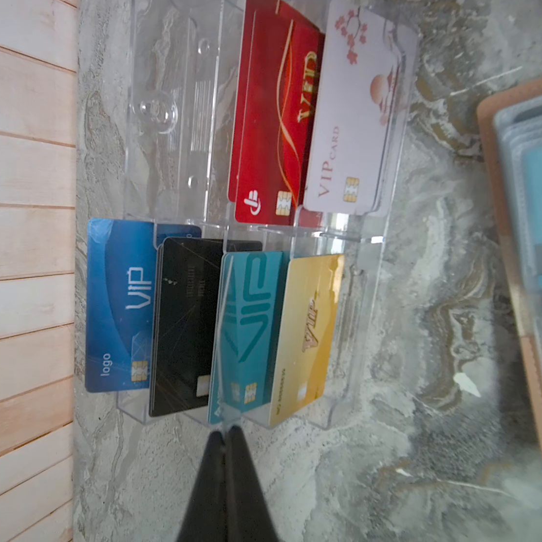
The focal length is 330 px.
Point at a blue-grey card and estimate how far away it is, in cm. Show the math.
Location: (122, 242)
Opposite edges: (141, 388), (144, 222)
Size in pixels = √((144 − 141)² + (388 − 222)²) = 166 px
Physical size ≈ 8.5 cm
Depth = focal length × physical size ÷ size in pixels = 330 × 8.5 ÷ 166 = 16.9 cm
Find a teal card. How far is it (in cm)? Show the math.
Location: (252, 271)
Opposite edges: (240, 411), (256, 251)
Size in pixels = √((256 − 240)² + (411 − 251)²) = 161 px
Physical size ≈ 8.4 cm
Depth = focal length × physical size ÷ size in pixels = 330 × 8.4 ÷ 161 = 17.2 cm
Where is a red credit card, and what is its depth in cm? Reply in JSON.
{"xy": [285, 49], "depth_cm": 14.8}
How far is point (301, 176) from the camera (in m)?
0.166
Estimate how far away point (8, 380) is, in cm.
38.8
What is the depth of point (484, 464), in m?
0.164
